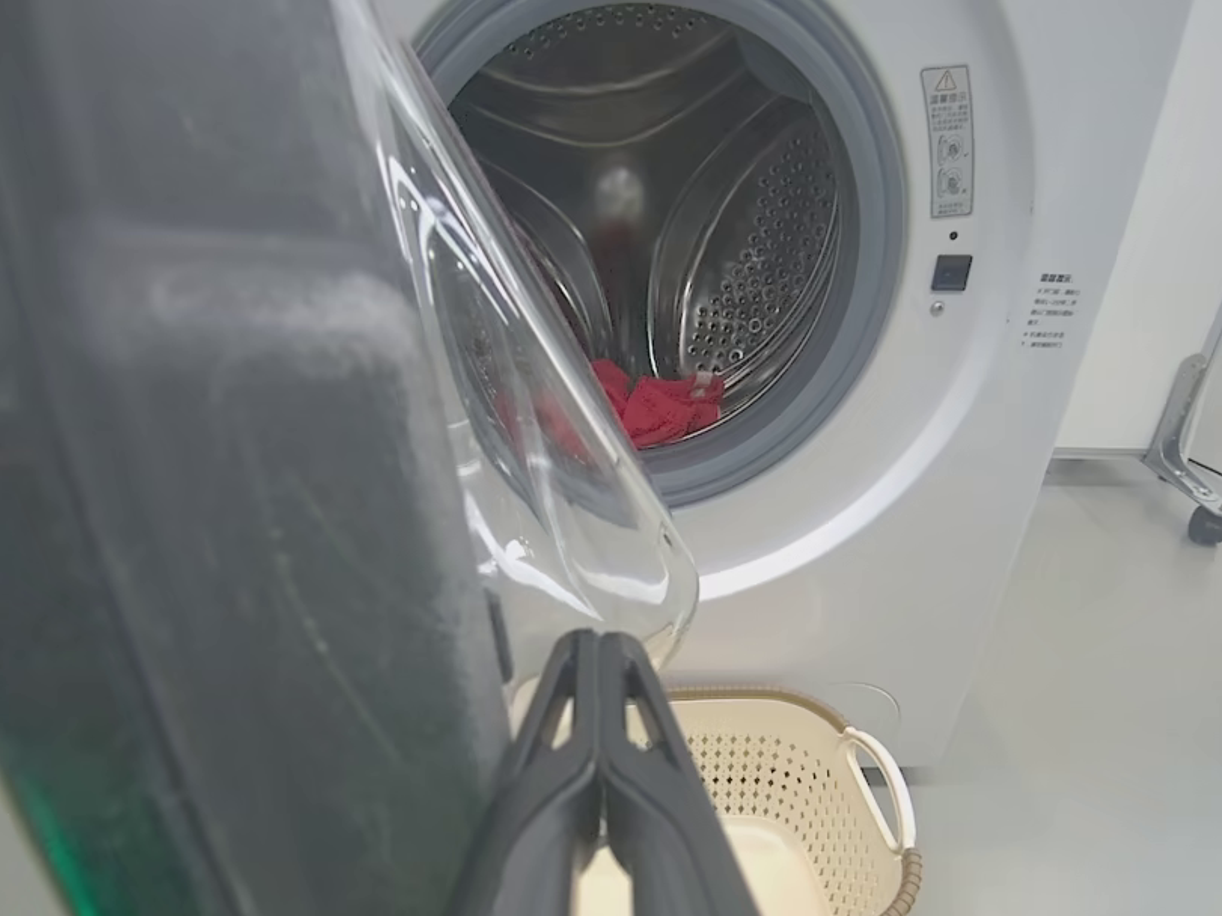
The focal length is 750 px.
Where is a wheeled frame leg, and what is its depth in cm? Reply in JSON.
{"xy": [1213, 516], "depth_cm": 101.1}
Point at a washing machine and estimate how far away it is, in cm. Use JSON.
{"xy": [912, 237], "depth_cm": 43.1}
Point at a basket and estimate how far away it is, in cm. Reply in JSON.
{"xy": [832, 870], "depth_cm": 54.9}
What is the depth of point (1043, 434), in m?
0.476
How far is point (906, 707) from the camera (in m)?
0.610
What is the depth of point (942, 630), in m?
0.564
